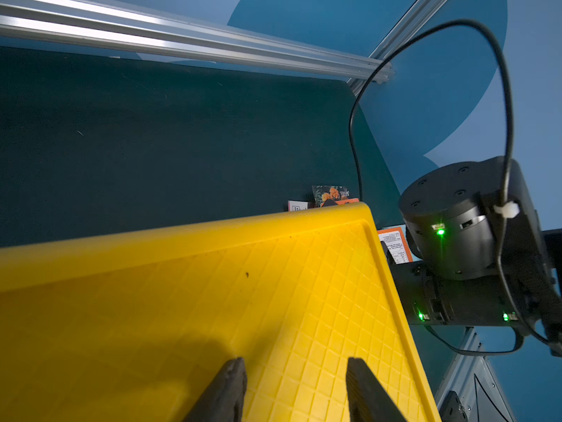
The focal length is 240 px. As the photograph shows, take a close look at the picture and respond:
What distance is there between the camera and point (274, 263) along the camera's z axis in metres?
0.118

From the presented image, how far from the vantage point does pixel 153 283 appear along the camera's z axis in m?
0.092

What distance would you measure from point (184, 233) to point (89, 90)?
12.17 inches

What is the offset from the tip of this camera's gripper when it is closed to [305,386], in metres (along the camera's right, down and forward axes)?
(0.005, 0.022, 0.014)

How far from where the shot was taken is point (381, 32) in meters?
0.528

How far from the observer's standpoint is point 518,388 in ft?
1.737

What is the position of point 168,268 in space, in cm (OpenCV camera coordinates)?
(-4.4, 2.2, 9.6)

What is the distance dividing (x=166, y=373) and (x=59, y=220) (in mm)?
249

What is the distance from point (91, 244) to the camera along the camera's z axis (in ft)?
0.279

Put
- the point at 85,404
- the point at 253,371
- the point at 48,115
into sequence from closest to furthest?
the point at 85,404, the point at 253,371, the point at 48,115

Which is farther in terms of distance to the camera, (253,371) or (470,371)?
(470,371)

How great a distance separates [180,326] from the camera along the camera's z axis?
3.60 inches

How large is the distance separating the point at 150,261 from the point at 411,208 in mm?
164

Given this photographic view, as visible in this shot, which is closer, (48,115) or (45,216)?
(45,216)

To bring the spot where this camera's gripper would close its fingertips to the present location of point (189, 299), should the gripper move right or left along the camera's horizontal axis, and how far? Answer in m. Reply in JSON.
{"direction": "left", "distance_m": 0.043}

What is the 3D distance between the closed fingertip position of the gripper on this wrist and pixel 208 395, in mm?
36

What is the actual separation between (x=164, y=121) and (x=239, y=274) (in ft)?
0.982

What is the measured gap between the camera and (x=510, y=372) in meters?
0.535

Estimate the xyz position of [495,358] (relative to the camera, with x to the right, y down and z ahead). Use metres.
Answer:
(0.549, 0.353, 0.550)

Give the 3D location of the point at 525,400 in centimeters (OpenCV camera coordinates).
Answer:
(60.6, 43.5, 52.1)

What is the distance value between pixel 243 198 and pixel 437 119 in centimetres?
49.5

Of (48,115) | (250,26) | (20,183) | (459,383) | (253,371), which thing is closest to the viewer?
(253,371)

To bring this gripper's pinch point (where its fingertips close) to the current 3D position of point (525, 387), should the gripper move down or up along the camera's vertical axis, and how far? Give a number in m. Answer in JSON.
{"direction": "down", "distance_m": 0.345}

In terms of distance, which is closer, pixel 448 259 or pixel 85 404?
pixel 85 404

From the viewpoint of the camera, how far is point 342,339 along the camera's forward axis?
0.406 feet

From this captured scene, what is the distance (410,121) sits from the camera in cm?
58.5

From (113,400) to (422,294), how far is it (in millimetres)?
221
